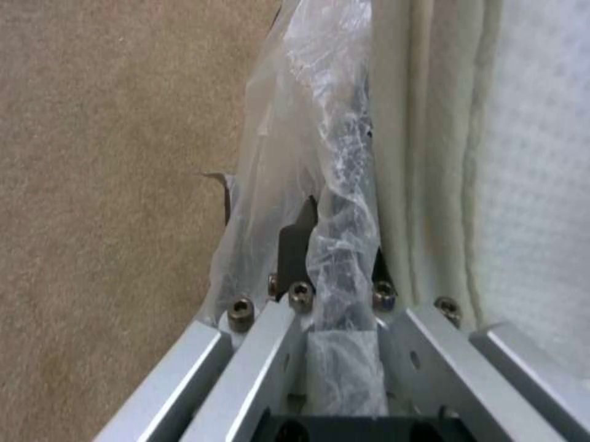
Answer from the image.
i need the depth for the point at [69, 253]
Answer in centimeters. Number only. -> 31.0
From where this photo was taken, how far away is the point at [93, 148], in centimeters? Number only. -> 34.4
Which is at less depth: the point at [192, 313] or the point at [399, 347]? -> point at [399, 347]
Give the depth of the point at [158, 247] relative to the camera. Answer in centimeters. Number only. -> 35.0
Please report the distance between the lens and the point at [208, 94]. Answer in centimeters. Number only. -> 42.7
